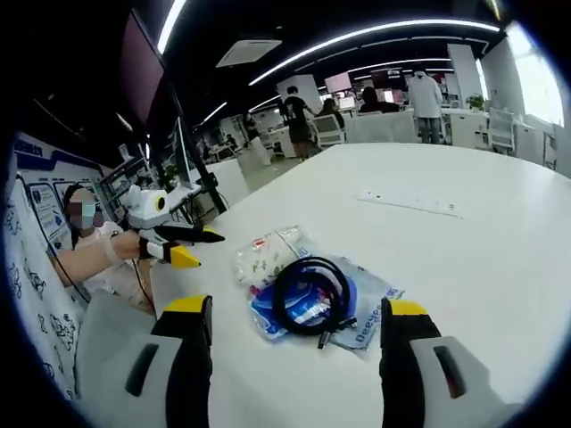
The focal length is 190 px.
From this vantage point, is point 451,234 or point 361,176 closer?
point 451,234

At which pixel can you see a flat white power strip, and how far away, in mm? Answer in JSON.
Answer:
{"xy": [417, 202], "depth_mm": 382}

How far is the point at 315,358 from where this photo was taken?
0.616ft

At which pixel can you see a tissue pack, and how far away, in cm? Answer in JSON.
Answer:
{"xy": [268, 255], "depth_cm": 26.7}

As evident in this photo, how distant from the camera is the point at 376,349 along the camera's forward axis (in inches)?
6.76

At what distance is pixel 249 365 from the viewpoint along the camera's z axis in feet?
0.645

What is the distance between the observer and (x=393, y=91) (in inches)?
91.09

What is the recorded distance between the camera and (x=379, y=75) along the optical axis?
228.1 cm

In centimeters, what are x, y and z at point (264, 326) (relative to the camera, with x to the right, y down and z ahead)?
(-4.1, 15.4, 23.0)

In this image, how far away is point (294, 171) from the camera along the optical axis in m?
0.843

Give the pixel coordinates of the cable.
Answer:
[310,294]

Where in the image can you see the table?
(464, 259)

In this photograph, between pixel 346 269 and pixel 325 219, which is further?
pixel 325 219

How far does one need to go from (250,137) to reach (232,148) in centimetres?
59.1

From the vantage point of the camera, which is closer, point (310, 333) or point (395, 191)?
point (310, 333)

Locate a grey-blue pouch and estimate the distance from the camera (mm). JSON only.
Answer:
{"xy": [370, 308], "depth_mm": 214}

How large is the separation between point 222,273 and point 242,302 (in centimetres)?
11.2

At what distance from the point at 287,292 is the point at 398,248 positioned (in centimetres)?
20.6

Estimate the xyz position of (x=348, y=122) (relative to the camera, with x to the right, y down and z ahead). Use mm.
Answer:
(338, -589, 1034)

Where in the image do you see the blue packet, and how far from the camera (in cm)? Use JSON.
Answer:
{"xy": [298, 312], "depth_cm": 24.1}

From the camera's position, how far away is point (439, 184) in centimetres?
41.2

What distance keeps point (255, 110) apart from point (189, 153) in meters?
4.957

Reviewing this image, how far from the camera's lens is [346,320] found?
0.684 feet
